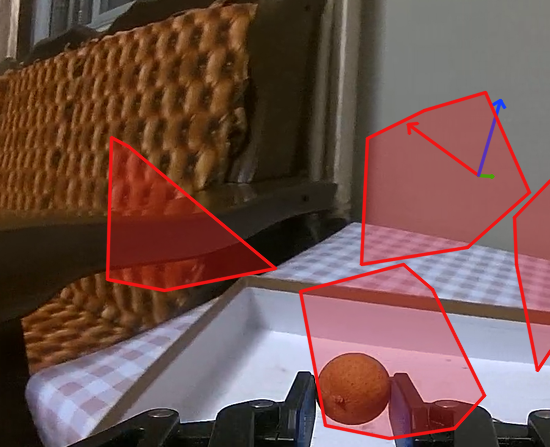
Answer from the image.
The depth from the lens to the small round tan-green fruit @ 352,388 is 13.3 cm.
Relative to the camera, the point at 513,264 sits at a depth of 52.0 cm.
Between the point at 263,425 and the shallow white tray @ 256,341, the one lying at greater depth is the shallow white tray @ 256,341.
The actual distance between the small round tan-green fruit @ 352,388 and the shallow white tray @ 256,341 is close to 21.0 cm.
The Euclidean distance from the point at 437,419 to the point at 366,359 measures 4.7 cm.
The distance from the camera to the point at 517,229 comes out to 59.0 cm.
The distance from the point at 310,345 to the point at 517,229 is 42.2 cm.
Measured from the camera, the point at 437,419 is 9.5 cm away.
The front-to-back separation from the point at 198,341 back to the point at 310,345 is 5.5 cm.
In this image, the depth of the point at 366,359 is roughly 14.1 cm.
